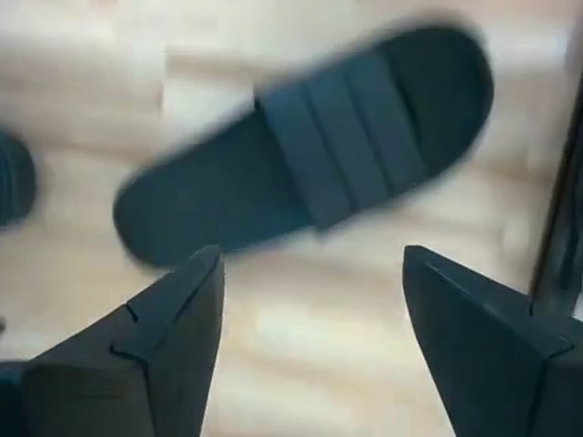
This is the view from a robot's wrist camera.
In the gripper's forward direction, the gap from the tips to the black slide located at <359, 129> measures 153 mm.
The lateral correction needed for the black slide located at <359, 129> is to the right.
